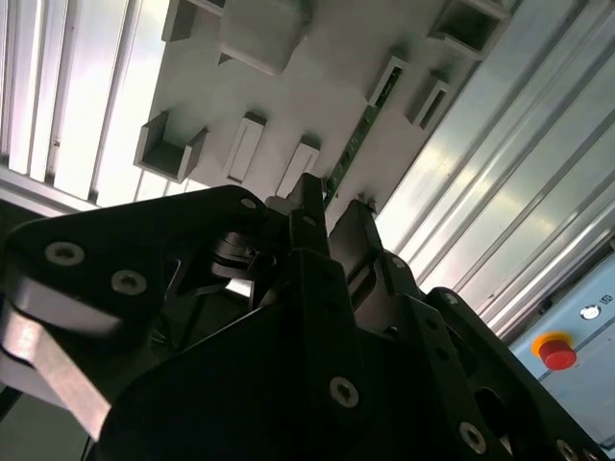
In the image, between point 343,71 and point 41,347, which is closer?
point 41,347

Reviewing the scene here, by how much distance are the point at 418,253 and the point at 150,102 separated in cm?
27.1

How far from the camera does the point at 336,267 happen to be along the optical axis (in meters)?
0.099

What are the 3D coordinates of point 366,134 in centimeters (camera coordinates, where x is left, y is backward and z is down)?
(-4.6, -29.3, -7.1)

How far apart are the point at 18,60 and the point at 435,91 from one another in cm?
31.5

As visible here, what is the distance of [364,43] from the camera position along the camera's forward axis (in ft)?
0.878

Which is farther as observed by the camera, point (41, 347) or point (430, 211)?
point (430, 211)

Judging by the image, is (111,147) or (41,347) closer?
(41,347)

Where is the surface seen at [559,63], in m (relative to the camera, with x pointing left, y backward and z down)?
(-0.185, -0.275, -0.120)

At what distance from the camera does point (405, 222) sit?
13.75 inches

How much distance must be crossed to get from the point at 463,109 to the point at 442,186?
0.066 metres

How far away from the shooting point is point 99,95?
302 millimetres

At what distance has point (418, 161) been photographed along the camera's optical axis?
31.8cm

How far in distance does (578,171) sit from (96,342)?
0.370 m

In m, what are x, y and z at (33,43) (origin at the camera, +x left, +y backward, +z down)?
(0.207, -0.285, -0.139)

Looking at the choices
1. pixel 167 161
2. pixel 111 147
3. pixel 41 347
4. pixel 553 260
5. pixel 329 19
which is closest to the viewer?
pixel 41 347

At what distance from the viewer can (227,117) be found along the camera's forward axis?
29.8 centimetres

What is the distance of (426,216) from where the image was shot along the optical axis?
13.59 inches

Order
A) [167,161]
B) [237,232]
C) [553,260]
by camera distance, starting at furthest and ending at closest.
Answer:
[553,260], [167,161], [237,232]

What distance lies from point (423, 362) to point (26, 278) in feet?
0.253

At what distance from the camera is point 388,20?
0.851 ft

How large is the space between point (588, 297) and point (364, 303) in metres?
0.326

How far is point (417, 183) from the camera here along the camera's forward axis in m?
0.328
